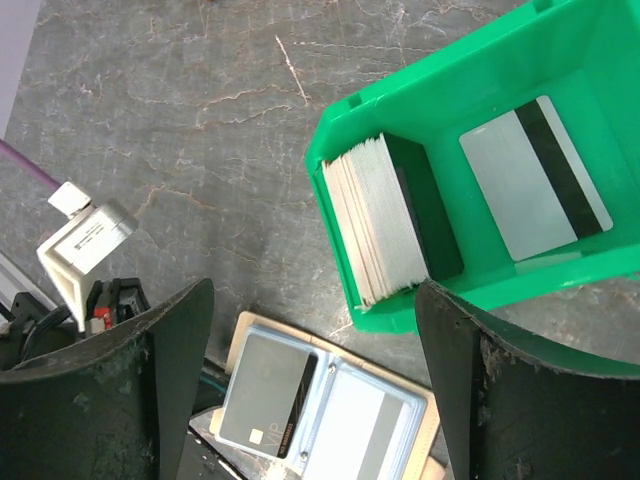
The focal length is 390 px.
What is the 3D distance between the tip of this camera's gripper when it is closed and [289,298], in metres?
0.16

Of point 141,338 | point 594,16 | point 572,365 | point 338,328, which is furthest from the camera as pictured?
point 338,328

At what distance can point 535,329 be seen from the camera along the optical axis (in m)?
0.23

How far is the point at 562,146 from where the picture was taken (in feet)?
0.73

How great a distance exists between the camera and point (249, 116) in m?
0.32

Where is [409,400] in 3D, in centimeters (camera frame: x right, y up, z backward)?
(6.0, -10.5, -25.7)

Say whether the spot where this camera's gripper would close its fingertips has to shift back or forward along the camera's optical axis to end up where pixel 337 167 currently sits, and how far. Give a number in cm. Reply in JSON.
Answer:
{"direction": "forward", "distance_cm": 7.8}

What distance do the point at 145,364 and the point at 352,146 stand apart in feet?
0.58

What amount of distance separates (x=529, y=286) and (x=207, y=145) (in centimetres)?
27.8

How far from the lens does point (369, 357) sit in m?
0.28

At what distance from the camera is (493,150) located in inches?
9.44

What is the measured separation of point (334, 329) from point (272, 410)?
77 millimetres

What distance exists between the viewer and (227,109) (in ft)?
1.09

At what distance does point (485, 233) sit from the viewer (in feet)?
0.79

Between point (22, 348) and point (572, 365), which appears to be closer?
point (572, 365)

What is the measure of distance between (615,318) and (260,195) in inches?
9.75

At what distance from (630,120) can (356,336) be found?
0.20 m

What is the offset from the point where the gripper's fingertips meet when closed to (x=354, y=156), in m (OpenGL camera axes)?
(0.023, 0.066, -0.074)

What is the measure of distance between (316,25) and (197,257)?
0.21 meters

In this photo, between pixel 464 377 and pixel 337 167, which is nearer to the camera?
pixel 464 377

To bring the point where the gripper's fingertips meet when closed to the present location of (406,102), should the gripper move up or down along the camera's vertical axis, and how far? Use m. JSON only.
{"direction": "up", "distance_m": 0.090}

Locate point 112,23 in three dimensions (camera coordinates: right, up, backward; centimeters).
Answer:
(-21.4, 22.6, -40.3)

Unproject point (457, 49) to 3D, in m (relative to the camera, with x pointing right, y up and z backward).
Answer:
(0.064, 0.089, -0.179)

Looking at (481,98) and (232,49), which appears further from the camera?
(232,49)

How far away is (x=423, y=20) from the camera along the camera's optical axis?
26.4 centimetres

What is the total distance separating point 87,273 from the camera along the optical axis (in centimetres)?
22.6

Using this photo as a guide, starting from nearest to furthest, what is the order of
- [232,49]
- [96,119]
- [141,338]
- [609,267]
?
[141,338]
[609,267]
[232,49]
[96,119]
